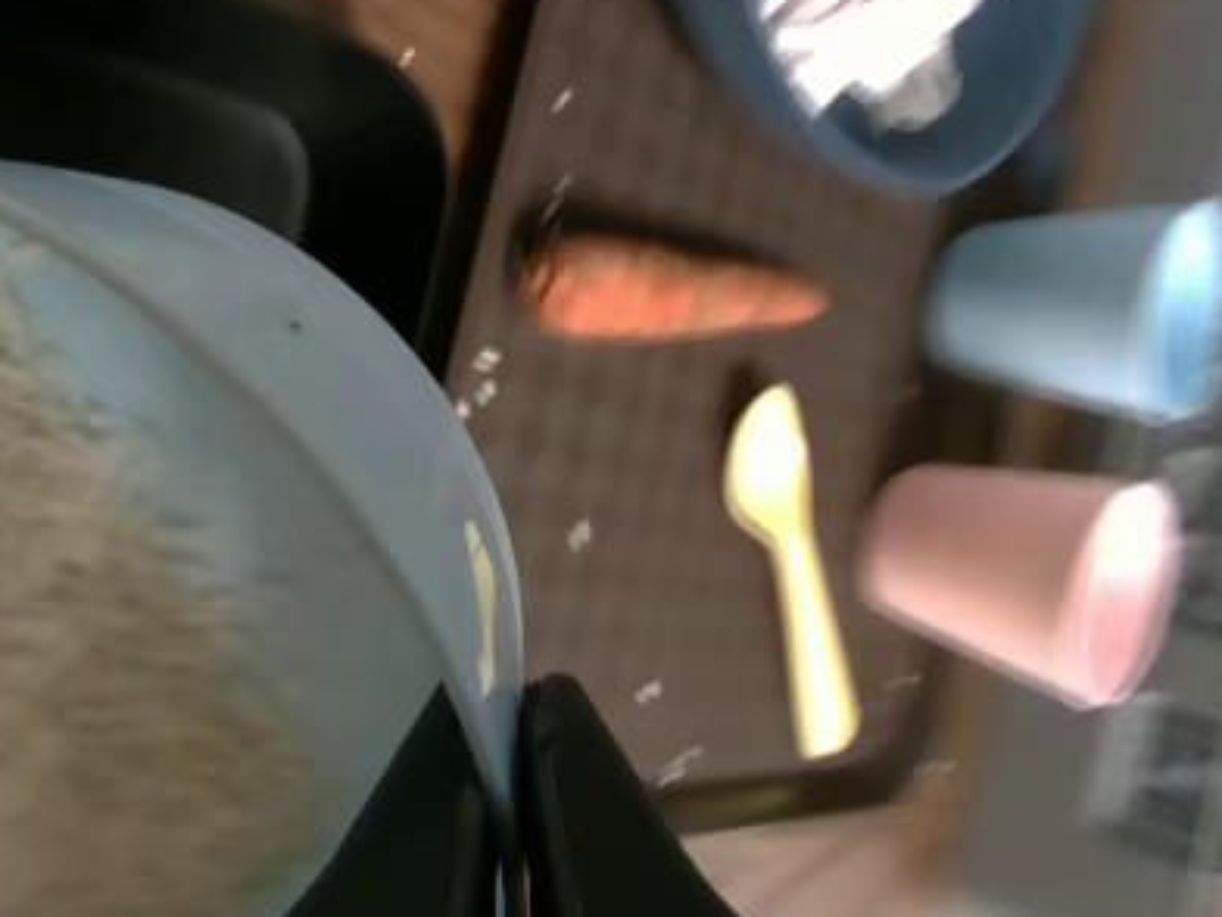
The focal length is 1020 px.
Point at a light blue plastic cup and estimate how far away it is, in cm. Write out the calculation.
Position in the image: (1089, 300)
Edge pixels: (1076, 213), (1095, 409)
Size in pixels = √((1095 - 1076)² + (409 - 213)²) = 197 px
Physical size ≈ 7.1 cm
Distance from the camera = focal length × physical size / size in pixels = 1020 × 7.1 / 197 = 36.8 cm
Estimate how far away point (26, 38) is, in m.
0.19
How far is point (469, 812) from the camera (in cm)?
7.0
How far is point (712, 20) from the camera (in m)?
0.27
